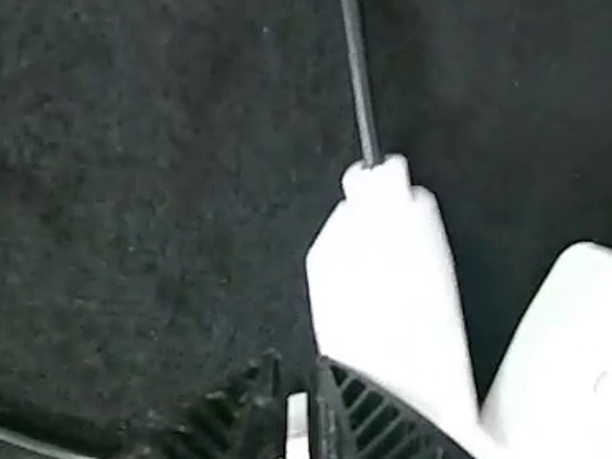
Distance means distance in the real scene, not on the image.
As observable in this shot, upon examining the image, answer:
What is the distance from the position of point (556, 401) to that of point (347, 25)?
0.235 feet

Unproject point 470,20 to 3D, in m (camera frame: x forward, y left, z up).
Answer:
(0.118, -0.026, 0.032)

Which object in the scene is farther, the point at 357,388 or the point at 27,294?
the point at 27,294

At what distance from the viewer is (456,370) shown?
0.412ft

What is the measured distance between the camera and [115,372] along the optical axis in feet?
0.486

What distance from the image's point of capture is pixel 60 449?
157 mm

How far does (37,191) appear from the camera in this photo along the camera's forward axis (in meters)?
0.136

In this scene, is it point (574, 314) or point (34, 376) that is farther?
point (34, 376)

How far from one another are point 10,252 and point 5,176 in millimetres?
15

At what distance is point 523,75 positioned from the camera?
12.0 cm

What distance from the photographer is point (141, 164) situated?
0.433 ft

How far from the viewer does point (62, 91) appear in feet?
0.422

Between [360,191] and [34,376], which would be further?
[34,376]

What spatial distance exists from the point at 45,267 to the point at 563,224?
0.307 ft

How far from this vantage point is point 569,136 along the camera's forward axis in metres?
0.124

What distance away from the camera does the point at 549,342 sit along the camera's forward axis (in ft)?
0.423

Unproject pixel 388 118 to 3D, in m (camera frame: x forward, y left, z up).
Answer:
(0.125, -0.014, 0.018)

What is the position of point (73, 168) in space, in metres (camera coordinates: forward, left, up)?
(0.133, 0.040, 0.010)

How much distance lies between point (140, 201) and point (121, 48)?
26 millimetres

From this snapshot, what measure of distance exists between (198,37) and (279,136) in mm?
20

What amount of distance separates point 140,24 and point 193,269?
43 millimetres
